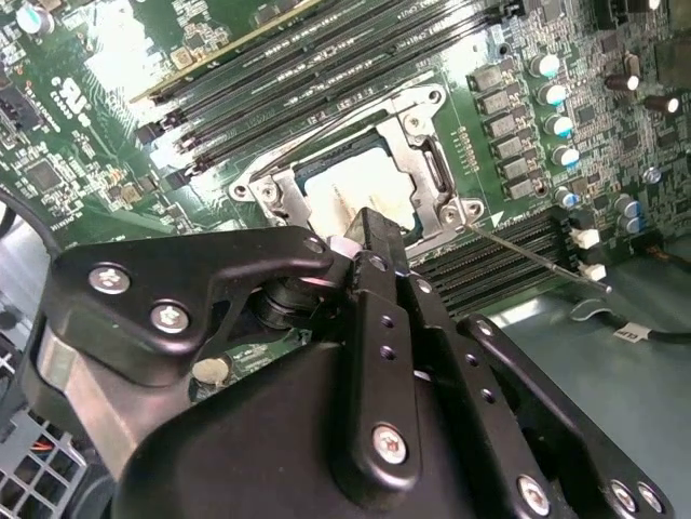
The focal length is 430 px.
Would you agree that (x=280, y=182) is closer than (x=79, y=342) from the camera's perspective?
No

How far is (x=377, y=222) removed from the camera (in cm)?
15.7

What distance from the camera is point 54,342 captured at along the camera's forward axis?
6.7 centimetres

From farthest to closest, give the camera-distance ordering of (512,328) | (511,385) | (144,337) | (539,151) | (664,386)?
(512,328) > (539,151) > (664,386) > (511,385) > (144,337)

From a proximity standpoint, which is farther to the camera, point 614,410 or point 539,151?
point 539,151

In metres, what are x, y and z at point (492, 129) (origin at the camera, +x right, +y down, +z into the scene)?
(0.064, -0.055, 0.184)

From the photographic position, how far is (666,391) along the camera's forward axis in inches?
6.46

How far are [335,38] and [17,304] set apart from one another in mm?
222

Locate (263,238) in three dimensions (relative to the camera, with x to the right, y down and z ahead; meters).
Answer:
(-0.019, -0.005, 0.104)

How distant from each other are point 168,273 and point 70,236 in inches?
6.40

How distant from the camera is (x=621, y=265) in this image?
0.738 feet

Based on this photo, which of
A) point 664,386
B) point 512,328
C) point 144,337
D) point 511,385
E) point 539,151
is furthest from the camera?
point 512,328

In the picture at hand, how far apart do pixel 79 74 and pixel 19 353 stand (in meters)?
0.16

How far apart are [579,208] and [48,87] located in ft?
0.80

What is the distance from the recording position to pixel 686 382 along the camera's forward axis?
6.45 inches

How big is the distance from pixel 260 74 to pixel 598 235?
0.18 metres

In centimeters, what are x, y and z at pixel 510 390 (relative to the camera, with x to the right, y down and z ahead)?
(4.1, 3.3, 10.6)

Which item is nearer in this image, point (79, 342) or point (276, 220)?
point (79, 342)

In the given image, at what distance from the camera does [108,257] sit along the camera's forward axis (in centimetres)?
7.3

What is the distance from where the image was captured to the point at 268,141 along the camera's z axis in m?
0.19

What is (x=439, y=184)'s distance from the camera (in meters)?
0.20

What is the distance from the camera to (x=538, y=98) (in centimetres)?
18.4

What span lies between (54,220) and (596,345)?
0.26m
